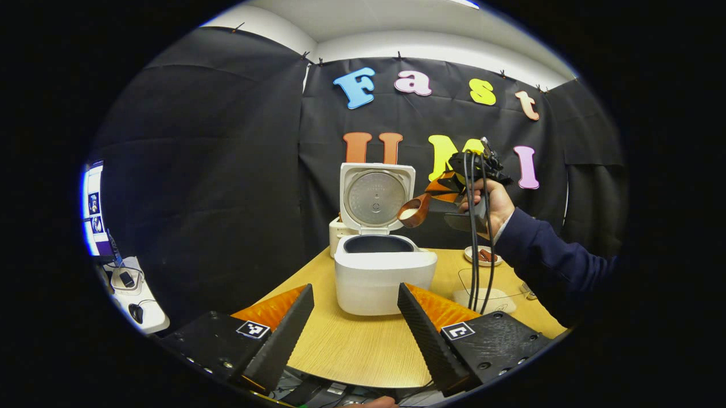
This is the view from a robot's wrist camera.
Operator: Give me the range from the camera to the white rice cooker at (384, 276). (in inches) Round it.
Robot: 13 in
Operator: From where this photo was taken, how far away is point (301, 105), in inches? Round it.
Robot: 37 in
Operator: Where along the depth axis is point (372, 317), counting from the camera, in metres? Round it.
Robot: 0.36 m
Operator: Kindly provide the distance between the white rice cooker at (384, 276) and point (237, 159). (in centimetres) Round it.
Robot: 80 cm
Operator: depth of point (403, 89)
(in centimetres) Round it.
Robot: 88 cm
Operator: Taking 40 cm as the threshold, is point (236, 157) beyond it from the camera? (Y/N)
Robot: Y
